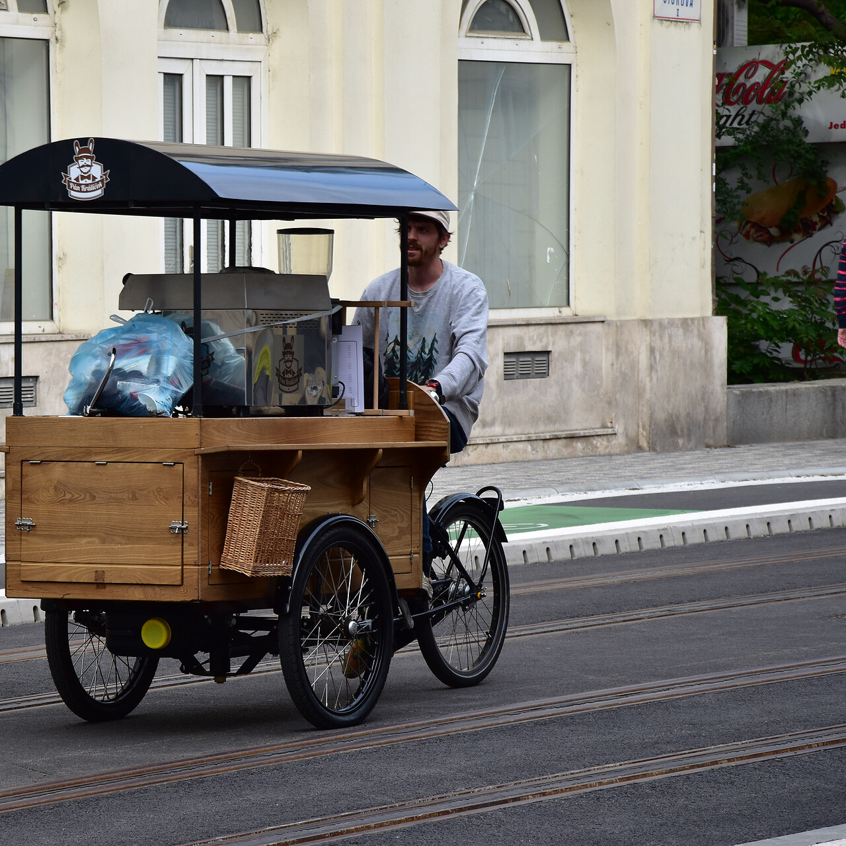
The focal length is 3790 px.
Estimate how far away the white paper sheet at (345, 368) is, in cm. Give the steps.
Endpoints: (346, 325), (348, 412)
Physical size ~ 34.2 cm
Apparent size = sqrt((348 - 346)**2 + (412 - 325)**2) = 87 px
Depth = focal length * physical size / apparent size = 3790 * 34.2 / 87 = 1489.9 cm
